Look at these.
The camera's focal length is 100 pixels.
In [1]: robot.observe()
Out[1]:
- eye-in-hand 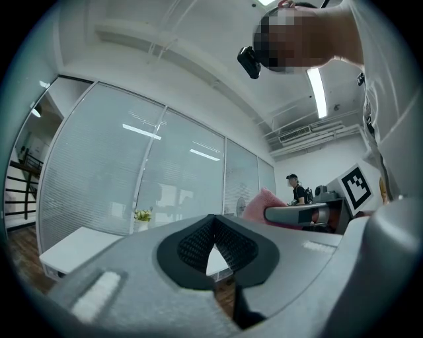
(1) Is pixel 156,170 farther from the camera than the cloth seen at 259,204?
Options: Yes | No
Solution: Yes
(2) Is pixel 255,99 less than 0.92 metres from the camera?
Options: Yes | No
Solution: No
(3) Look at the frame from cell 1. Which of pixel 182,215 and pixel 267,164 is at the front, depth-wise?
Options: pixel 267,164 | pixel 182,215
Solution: pixel 182,215
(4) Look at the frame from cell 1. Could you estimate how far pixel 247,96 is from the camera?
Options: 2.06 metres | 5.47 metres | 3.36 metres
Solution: 2.06 metres
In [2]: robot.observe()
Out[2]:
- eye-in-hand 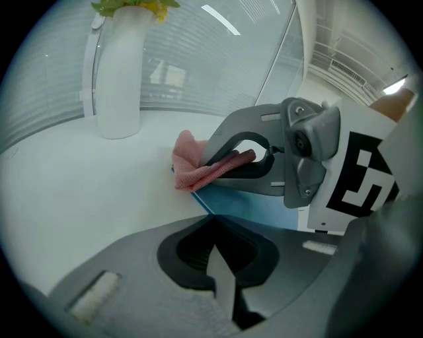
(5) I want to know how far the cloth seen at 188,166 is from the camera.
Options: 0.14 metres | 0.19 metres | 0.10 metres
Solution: 0.14 metres
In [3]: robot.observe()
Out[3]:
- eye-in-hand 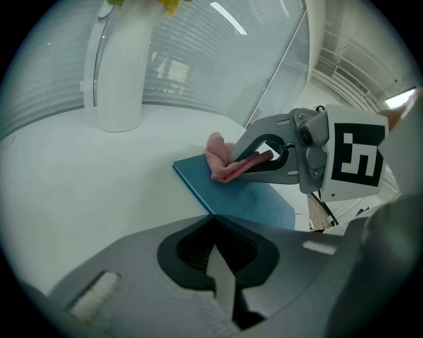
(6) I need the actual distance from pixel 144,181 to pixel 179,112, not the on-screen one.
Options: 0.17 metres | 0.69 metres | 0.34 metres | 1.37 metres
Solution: 0.34 metres
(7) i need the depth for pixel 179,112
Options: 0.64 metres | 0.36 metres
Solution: 0.36 metres
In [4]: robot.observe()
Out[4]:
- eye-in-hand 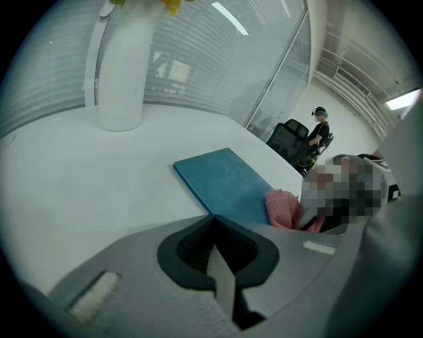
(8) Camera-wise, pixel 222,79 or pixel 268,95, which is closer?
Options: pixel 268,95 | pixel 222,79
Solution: pixel 222,79
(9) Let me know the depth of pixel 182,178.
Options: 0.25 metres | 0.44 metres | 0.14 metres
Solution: 0.14 metres
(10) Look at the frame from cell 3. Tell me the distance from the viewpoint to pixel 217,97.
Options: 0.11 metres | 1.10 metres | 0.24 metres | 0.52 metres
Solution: 0.52 metres
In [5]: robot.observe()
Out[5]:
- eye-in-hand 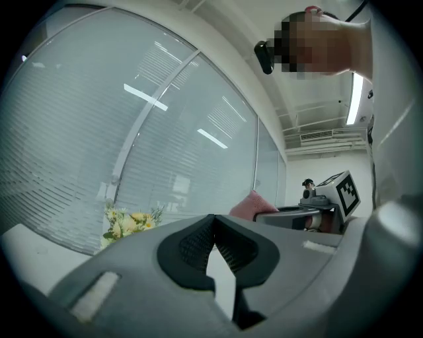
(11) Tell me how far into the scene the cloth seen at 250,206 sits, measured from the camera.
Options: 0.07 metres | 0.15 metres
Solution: 0.15 metres
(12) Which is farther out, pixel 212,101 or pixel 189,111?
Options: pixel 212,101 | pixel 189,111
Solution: pixel 212,101
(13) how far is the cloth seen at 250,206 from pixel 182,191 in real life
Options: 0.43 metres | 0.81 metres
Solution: 0.43 metres
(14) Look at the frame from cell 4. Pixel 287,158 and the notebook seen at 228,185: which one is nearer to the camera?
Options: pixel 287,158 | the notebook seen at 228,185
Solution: the notebook seen at 228,185
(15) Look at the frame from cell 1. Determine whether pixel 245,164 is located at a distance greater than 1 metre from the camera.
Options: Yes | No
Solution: Yes
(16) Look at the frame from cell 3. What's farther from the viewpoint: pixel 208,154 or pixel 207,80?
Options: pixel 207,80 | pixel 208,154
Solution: pixel 207,80
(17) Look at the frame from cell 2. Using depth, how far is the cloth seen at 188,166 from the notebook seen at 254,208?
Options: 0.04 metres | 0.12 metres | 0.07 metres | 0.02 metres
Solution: 0.12 metres
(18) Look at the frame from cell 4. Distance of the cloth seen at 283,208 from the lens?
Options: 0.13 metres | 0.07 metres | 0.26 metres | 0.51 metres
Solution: 0.13 metres
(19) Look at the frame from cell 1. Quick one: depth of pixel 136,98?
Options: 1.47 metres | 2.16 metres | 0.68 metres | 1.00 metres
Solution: 1.00 metres
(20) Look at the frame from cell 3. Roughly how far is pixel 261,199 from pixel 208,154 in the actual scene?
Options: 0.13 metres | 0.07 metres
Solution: 0.13 metres
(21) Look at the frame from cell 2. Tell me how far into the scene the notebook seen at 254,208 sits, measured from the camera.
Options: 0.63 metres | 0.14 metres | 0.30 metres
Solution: 0.14 metres
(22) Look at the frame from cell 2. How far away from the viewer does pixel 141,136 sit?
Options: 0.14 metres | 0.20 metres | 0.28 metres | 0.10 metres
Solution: 0.20 metres
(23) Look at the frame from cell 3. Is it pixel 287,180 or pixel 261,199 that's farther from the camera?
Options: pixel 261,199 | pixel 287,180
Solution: pixel 261,199
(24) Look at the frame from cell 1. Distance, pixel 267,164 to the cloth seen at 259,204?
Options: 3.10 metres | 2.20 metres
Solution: 3.10 metres
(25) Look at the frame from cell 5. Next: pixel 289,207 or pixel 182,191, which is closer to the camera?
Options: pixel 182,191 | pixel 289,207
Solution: pixel 289,207
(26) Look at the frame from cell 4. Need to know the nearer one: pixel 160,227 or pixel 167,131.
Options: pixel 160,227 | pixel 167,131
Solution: pixel 160,227
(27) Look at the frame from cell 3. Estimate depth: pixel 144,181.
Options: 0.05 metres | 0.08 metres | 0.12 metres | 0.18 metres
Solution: 0.12 metres
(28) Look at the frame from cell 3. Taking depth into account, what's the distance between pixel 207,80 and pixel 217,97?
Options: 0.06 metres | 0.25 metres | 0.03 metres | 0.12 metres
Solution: 0.12 metres
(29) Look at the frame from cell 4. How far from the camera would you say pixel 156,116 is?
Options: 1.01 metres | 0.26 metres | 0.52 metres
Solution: 0.26 metres
